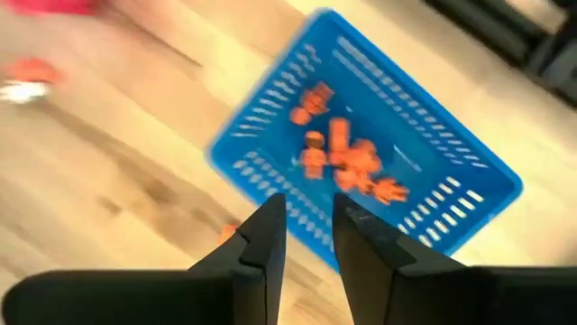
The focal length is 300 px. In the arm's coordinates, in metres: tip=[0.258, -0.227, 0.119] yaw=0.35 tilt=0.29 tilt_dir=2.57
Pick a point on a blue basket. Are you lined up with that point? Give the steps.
Blue basket: pixel (361, 171)
Spot straight below the gripper: (328, 165)
Offset right in the picture ≈ 0.025 m
Offset up in the picture ≈ -0.003 m
Picture right, in the arm's axes = (cos(yaw), sin(yaw)) = (cos(0.35), sin(0.35)) = (0.939, 0.343)
Picture up, in the arm's axes = (-sin(yaw), cos(yaw)) = (-0.343, 0.939)
Move = offset right * picture right + offset up * picture up = 0.025 * (0.939, 0.343) + (-0.003) * (-0.343, 0.939) = (0.025, 0.006) m
Target = tip + move = (0.258, -0.227) + (0.025, 0.006) = (0.283, -0.221) m
Length of the move = sqrt(0.025^2 + 0.006^2) = 0.026 m
Lined up (within 0.02 m)? 0.026 >= 0.02, so no
